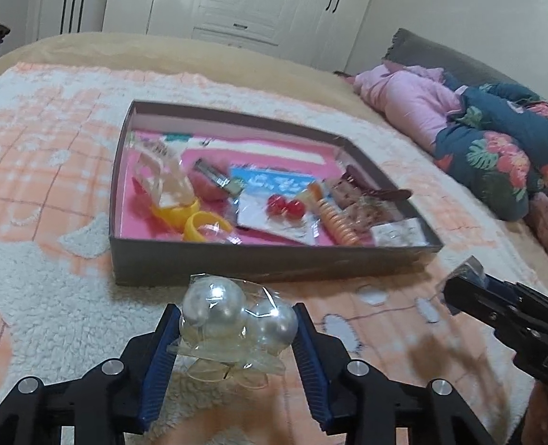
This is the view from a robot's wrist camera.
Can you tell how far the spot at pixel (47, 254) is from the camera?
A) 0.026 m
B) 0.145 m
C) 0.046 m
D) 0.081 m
B) 0.145 m
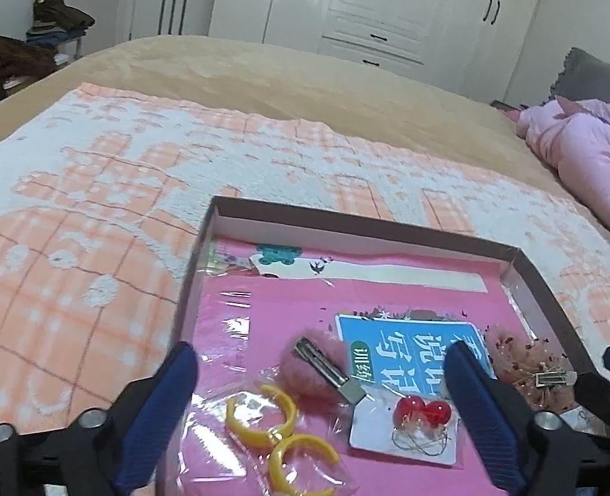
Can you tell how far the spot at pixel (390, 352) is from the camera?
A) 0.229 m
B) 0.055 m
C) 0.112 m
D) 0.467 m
A) 0.229 m
